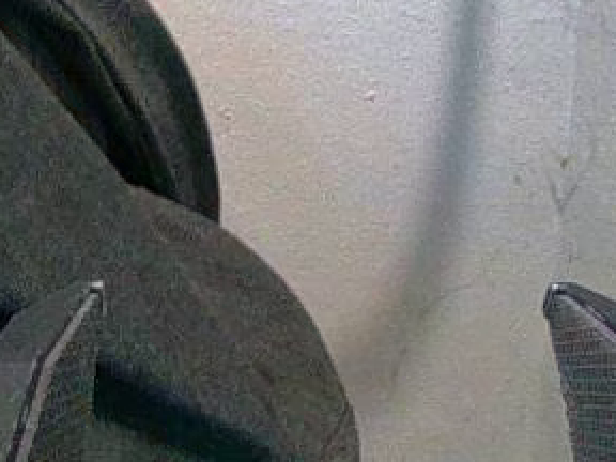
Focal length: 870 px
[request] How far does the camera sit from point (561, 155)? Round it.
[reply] 25 inches
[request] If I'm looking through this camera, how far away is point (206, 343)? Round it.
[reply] 8 inches
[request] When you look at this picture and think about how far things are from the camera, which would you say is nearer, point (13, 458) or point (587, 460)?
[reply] Point (13, 458)
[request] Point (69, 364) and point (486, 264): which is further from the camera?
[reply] Point (486, 264)
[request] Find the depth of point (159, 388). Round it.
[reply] 7 inches
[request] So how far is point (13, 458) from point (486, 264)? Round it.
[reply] 25 inches
